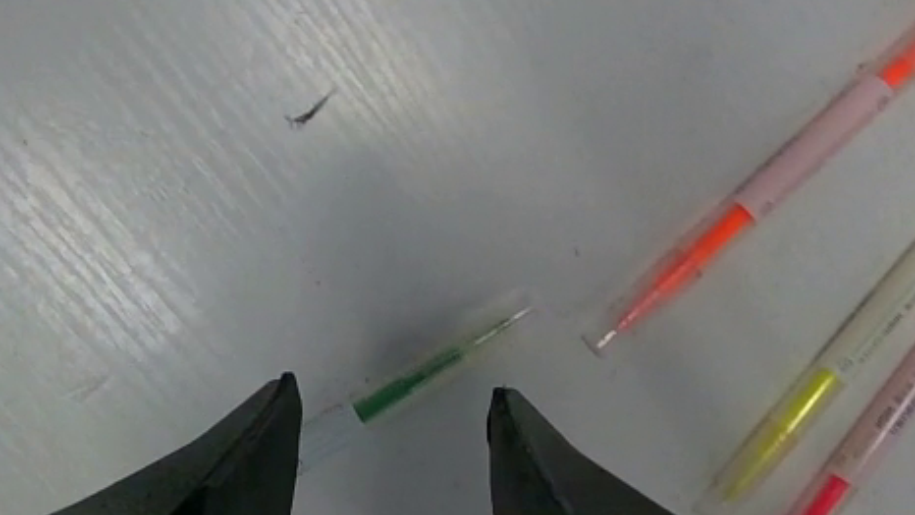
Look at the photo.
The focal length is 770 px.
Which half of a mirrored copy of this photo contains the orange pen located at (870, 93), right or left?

left

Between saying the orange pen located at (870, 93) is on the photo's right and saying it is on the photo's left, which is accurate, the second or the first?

the first

